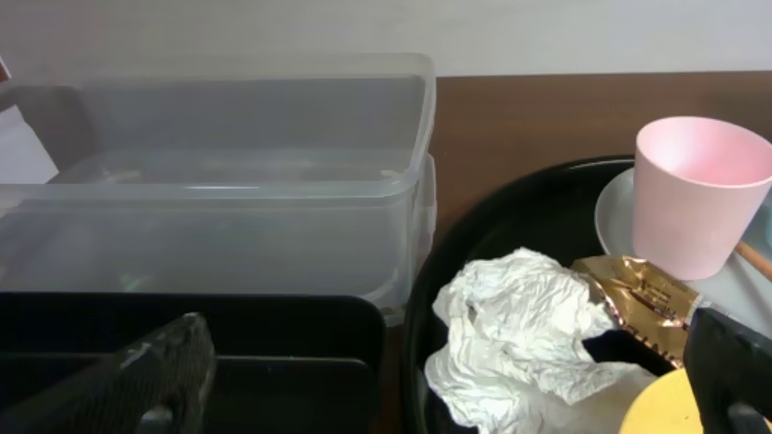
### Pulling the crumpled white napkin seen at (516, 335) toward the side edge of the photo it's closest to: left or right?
right

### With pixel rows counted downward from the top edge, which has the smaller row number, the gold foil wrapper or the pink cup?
the pink cup

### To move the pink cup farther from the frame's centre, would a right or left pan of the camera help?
left

